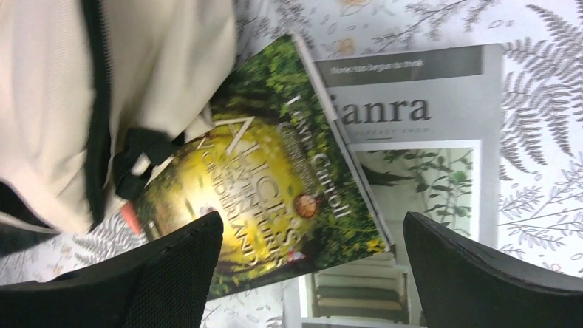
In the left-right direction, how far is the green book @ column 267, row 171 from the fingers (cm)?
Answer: 3.3 centimetres to the left, more or less.
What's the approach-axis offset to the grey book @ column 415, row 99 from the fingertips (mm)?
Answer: Still 98 millimetres.
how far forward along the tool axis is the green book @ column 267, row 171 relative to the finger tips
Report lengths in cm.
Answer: I'd say 6.8 centimetres.
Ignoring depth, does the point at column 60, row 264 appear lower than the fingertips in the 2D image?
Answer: Yes.
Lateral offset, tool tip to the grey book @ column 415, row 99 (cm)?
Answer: My estimate is 6.8 centimetres to the right.
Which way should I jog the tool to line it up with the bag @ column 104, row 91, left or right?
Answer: That's left.
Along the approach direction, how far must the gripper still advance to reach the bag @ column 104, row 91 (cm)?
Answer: 6.4 centimetres along the approach axis.
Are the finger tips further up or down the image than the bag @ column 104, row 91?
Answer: The finger tips are further down in the image.
